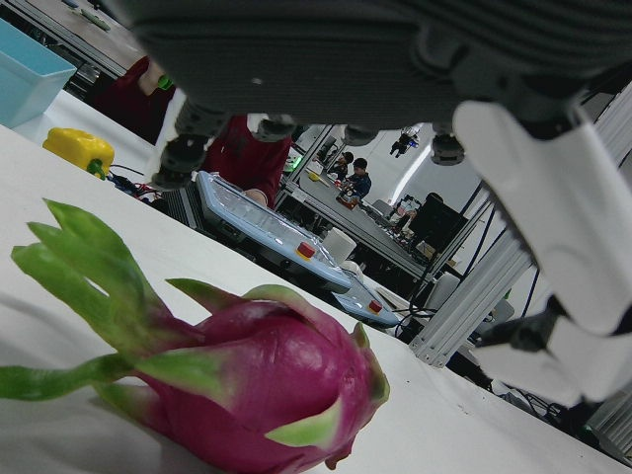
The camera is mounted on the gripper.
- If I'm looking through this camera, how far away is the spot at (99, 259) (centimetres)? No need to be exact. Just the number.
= 23
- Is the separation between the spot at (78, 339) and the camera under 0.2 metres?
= nope
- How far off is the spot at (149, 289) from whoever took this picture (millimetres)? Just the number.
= 239
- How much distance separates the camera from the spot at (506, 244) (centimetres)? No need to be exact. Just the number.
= 71
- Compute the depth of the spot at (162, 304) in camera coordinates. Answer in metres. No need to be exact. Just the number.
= 0.24
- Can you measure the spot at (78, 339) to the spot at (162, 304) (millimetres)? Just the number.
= 90
